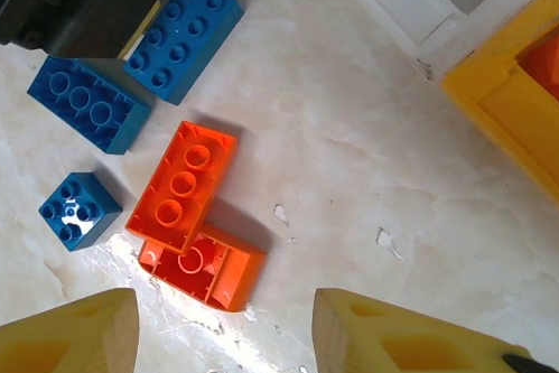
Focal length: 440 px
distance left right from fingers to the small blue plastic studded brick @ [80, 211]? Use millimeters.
left 78 mm
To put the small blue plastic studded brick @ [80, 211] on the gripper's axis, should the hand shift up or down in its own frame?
down
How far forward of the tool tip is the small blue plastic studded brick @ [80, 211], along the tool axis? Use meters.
0.130 m
